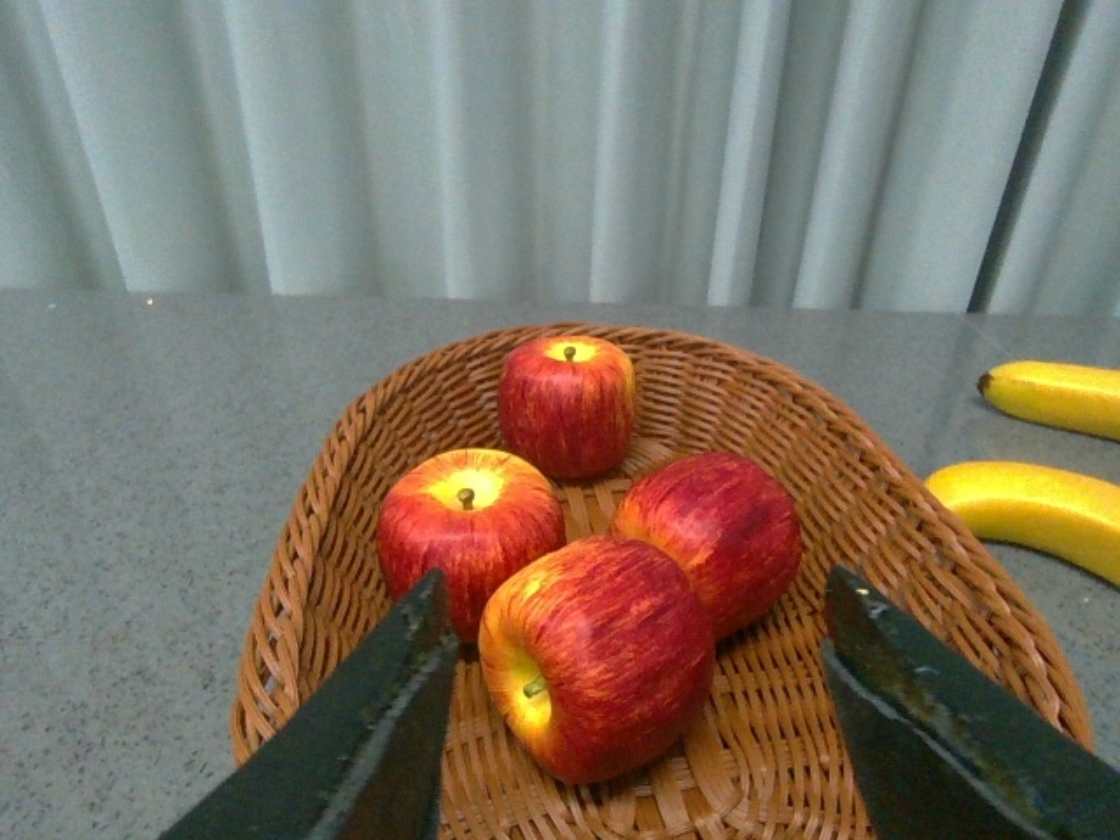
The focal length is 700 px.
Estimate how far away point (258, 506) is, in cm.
36.3
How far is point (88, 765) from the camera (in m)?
0.234
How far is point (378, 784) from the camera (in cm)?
7.1
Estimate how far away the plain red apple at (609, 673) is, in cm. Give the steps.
Real span: about 6.5 cm
Opposite edges: (542, 559), (657, 755)
Span in the image = sqrt((657 - 542)^2 + (755 - 559)^2) = 227 px
Distance from the camera = focal length * real span / span in the image = 700 * 6.5 / 227 = 20.0 cm
